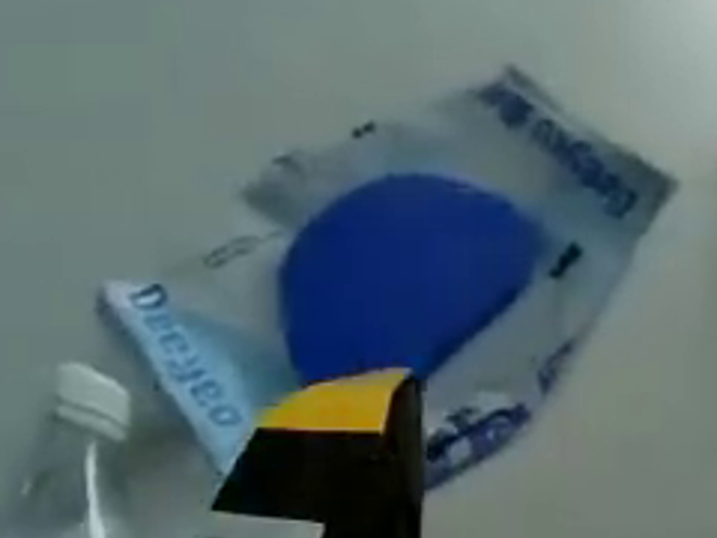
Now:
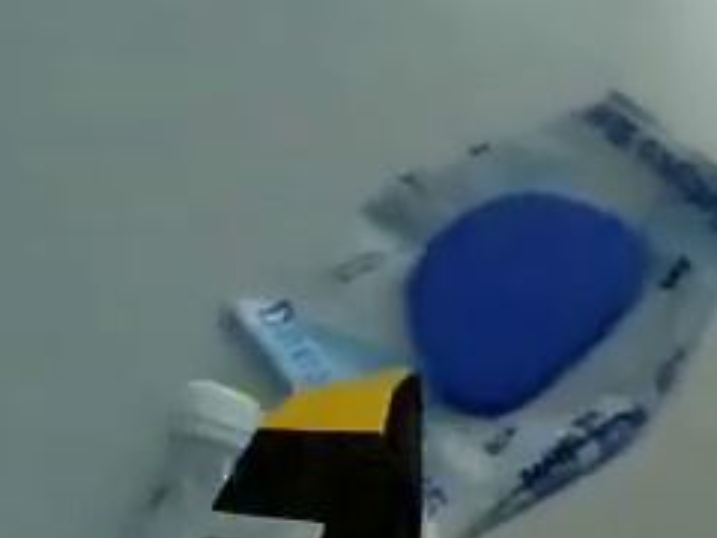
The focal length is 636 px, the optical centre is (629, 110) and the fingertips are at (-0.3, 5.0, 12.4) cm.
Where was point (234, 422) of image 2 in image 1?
[101, 407]
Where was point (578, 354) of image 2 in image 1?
[455, 345]
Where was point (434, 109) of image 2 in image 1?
[333, 92]
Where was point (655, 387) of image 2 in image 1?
[538, 382]
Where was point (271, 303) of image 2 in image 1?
[143, 286]
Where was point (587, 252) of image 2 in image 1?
[472, 237]
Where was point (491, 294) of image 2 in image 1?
[369, 280]
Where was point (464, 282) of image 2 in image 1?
[340, 267]
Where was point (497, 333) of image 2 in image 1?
[373, 321]
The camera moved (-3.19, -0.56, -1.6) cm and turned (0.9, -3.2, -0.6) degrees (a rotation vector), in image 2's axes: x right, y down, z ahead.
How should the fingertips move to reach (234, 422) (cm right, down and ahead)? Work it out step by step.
Match in image 1: (101, 407)
Lens distortion: too large to triangulate
Depth ≈ 14.1 cm
Right of the camera ≈ -11.4 cm
Down from the camera ≈ 9.0 cm
From the fingertips = (right, down, depth) - fingertips = (-11.4, 9.0, 14.1) - (-0.3, 5.0, 12.4) = (-11.1, 4.0, 1.7) cm
Between the fingers? no
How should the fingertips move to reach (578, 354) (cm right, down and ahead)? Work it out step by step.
Match in image 1: (455, 345)
Lens distortion: too large to triangulate
Depth ≈ 22.8 cm
Right of the camera ≈ -1.9 cm
Down from the camera ≈ 9.2 cm
From the fingertips = (right, down, depth) - fingertips = (-1.9, 9.2, 22.8) - (-0.3, 5.0, 12.4) = (-1.6, 4.2, 10.4) cm
Between the fingers? no
